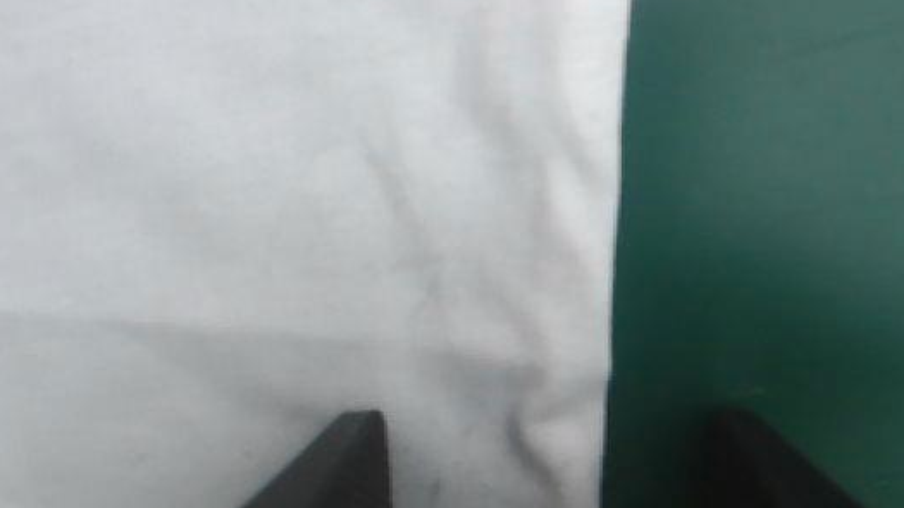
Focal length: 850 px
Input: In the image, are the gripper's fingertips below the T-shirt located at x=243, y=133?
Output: yes
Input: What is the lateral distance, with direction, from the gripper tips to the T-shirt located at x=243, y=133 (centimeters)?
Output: 3.9 cm left
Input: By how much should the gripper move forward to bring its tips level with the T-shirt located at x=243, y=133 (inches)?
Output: 0.2 in
